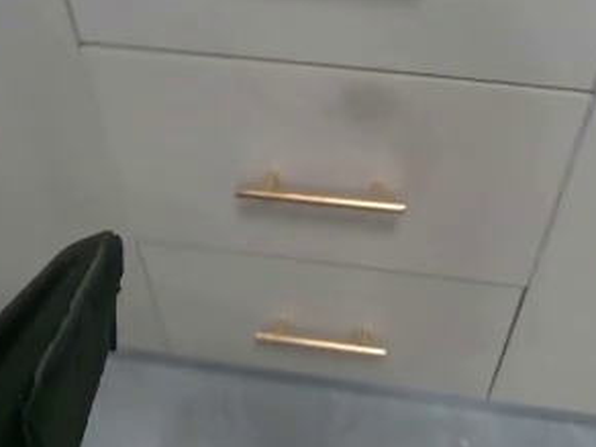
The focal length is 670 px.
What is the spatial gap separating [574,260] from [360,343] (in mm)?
265

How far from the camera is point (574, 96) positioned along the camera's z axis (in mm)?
494

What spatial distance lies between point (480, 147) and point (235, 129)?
20.3 centimetres

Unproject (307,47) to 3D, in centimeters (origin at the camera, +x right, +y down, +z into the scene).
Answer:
(0.8, -13.0, 50.5)

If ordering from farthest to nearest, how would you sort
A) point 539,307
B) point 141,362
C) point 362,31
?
point 141,362
point 539,307
point 362,31

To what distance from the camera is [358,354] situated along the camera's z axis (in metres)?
0.765

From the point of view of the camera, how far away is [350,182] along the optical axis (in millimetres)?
592

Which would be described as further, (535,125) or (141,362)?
(141,362)

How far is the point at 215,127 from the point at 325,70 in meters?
0.114

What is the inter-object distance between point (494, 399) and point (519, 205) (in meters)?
0.342

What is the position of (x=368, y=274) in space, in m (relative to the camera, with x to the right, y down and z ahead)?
(0.073, 0.053, 0.683)

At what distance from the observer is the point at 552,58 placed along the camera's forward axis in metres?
0.476

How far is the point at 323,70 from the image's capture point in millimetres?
515

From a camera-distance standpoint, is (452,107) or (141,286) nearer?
(452,107)

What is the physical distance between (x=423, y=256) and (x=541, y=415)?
1.179 ft

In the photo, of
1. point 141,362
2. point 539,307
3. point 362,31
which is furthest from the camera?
point 141,362

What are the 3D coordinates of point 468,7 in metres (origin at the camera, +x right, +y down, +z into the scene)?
(0.117, -0.147, 0.460)

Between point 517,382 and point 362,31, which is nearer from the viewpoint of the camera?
point 362,31

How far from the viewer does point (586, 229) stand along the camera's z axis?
1.930 feet

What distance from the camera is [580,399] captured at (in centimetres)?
79.3

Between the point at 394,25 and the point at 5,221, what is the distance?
477 millimetres

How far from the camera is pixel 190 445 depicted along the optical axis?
33.32 inches

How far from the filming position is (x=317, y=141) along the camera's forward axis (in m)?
0.567
